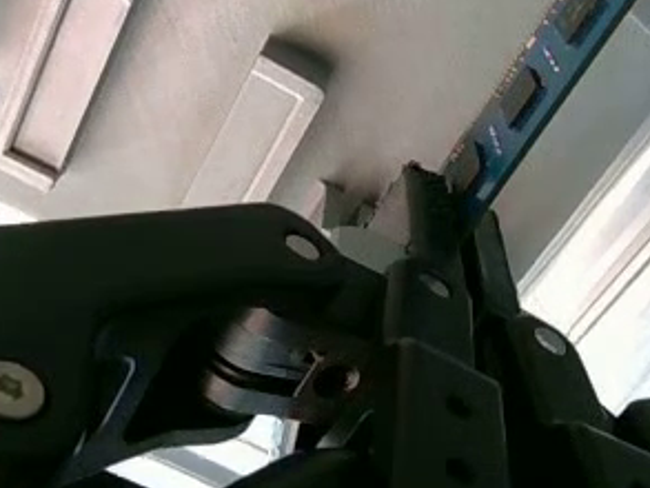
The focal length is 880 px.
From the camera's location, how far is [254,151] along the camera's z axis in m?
0.22

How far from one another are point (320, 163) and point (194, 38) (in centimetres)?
4.3

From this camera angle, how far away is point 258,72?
0.21 metres

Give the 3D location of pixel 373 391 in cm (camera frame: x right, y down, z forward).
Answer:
(0.6, 1.7, 10.0)

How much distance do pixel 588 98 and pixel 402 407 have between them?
0.474 feet

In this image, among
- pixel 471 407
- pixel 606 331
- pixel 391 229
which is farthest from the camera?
pixel 606 331

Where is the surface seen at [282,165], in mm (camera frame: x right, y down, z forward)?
(-10, -19, 216)

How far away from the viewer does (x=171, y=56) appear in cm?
21.6

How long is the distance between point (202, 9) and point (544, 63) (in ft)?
0.30

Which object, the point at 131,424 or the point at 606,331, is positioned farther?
the point at 606,331

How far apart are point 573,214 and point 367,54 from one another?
2.80 inches

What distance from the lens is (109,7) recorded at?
202mm

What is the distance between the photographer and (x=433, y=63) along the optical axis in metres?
0.21

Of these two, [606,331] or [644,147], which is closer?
[644,147]

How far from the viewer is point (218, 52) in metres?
0.21

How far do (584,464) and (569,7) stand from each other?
0.283ft

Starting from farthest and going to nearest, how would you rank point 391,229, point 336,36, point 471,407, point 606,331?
point 606,331, point 336,36, point 391,229, point 471,407

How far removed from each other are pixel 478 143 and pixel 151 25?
0.09 meters

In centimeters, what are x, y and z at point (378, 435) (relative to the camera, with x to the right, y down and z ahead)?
(0.6, 2.0, 9.0)

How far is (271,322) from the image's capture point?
11.1 cm

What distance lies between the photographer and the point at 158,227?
110 millimetres

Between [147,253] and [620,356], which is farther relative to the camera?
[620,356]

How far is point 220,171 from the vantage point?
0.726 ft
